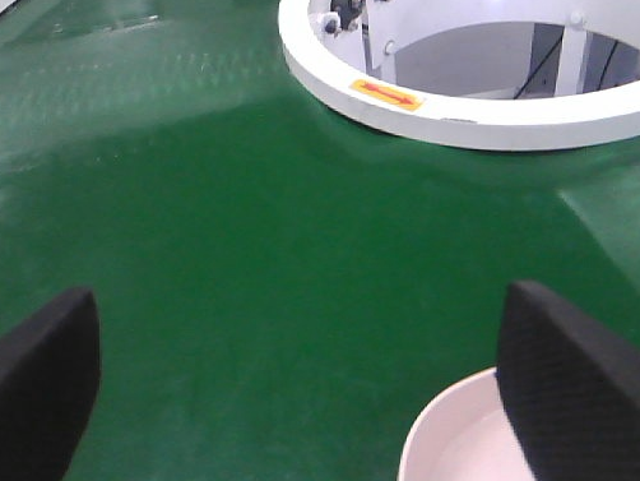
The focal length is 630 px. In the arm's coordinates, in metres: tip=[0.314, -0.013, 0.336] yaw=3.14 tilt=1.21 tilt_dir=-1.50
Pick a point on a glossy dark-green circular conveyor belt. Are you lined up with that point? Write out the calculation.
Glossy dark-green circular conveyor belt: pixel (298, 269)
Where the gripper would land if lowered straight down: below the picture
Gap right in the picture ≈ -0.053 m
Gap up in the picture ≈ 0.269 m
Picture right, in the arm's axes = (cos(yaw), sin(yaw)) = (cos(3.14), sin(3.14)) = (-1.000, 0.002)
Picture up, in the arm's axes = (-sin(yaw), cos(yaw)) = (-0.002, -1.000)
Move = gap right × picture right + gap up × picture up = -0.053 × (-1.000, 0.002) + 0.269 × (-0.002, -1.000) = (0.052, -0.269) m
New position = tip + move = (0.314, -0.013) + (0.052, -0.269) = (0.366, -0.282) m
Distance to move = √(0.052² + (-0.269)²) = 0.274 m
Lined up (within 0.02 m)? 0.274 ≥ 0.02, so no
